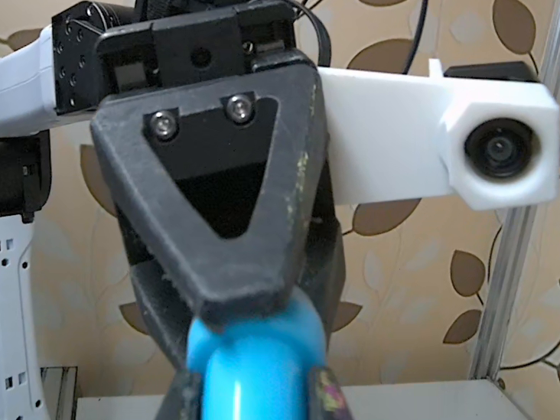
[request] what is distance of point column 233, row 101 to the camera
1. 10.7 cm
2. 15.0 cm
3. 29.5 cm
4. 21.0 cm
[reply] 2
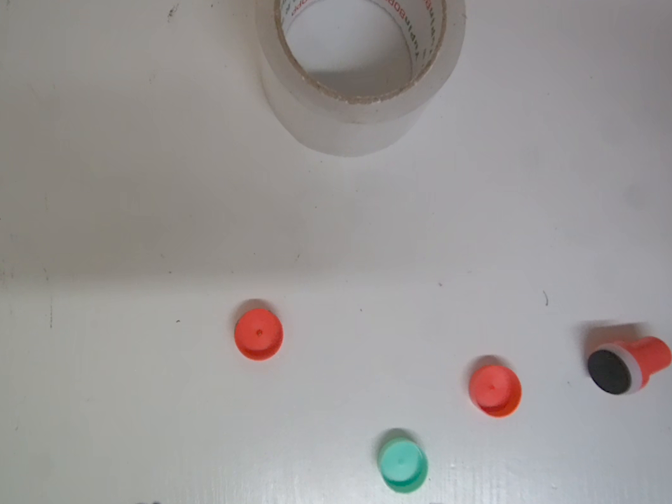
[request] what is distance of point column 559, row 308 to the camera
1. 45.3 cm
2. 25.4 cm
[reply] 2
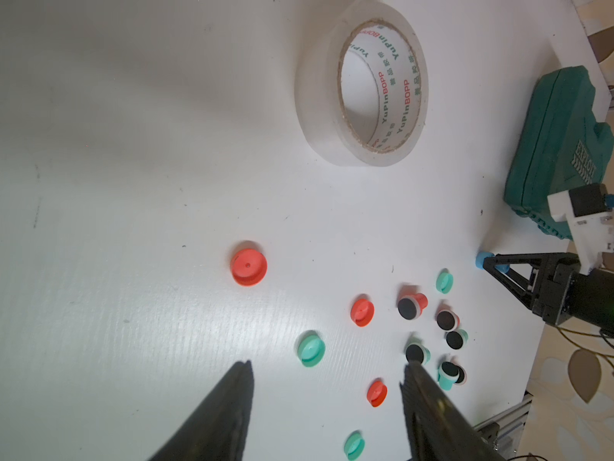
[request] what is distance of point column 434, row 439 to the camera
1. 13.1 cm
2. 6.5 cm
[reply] 2
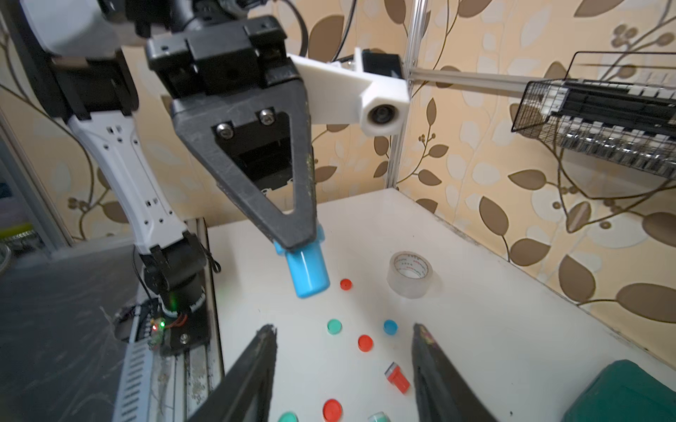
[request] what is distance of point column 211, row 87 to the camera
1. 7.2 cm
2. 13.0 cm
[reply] 2
